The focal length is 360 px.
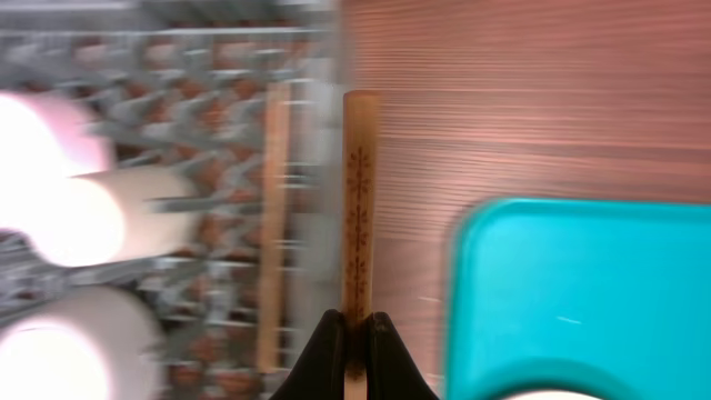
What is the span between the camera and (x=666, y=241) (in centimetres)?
29.0

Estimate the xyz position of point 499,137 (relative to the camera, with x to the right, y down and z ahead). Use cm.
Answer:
(12.2, -5.4, 30.7)

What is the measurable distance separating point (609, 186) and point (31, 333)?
0.454 m

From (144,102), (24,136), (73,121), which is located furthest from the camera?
(144,102)

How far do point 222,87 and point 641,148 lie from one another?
0.359 metres

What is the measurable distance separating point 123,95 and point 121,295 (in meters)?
0.180

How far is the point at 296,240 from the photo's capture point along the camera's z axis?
1.015 feet

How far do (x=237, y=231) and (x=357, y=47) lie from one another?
7.68 inches

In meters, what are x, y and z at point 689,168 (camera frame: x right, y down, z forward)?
(0.269, -0.026, 0.289)

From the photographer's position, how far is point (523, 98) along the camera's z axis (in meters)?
0.304

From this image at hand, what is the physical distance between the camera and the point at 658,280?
292 millimetres

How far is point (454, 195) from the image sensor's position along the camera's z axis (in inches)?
12.28

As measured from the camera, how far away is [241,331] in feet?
1.047

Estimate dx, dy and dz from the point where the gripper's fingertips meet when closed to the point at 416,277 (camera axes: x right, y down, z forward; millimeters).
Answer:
(53, 33, 221)

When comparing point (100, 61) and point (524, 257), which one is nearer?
point (524, 257)

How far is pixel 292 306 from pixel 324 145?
5.55 inches

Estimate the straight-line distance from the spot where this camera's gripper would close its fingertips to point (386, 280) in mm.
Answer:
229

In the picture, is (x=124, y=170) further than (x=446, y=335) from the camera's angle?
No

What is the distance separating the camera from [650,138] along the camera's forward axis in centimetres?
29.2

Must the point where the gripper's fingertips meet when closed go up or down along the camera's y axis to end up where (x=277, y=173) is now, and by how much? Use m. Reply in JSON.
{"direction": "up", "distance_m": 0.057}

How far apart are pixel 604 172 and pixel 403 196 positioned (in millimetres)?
167

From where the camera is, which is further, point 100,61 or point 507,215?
point 100,61

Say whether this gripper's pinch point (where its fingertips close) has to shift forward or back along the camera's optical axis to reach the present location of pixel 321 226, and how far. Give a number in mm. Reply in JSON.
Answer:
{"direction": "forward", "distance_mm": 210}

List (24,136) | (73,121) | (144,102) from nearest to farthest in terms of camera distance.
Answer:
(24,136) < (73,121) < (144,102)

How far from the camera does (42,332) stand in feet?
0.824

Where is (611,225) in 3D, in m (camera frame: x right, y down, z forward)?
(0.210, 0.020, 0.295)

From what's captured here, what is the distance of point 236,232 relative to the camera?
0.318 metres
